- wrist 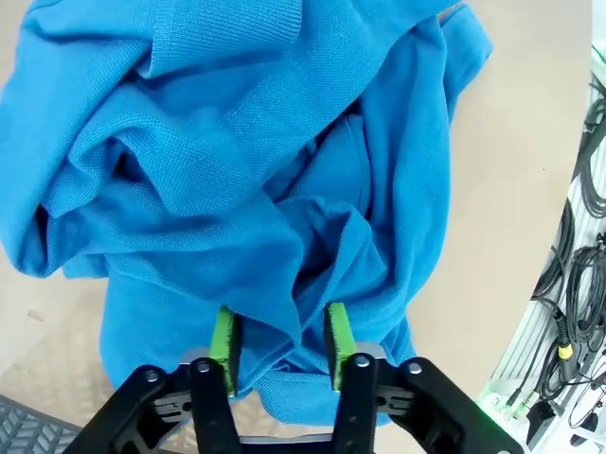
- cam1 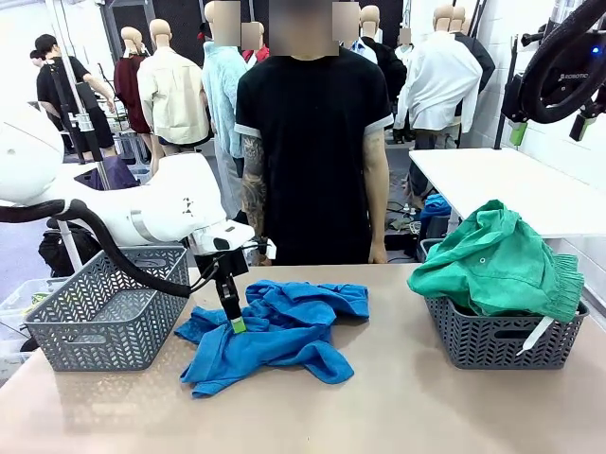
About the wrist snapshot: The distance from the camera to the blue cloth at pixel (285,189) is 14.6 cm.
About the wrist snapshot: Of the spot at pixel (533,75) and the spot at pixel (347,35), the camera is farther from the spot at pixel (533,75).
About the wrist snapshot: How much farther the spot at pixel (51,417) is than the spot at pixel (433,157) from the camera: 5.3 cm.
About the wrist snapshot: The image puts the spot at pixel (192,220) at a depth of 12.1 cm.
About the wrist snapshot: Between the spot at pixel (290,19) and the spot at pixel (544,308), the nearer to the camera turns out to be the spot at pixel (290,19).
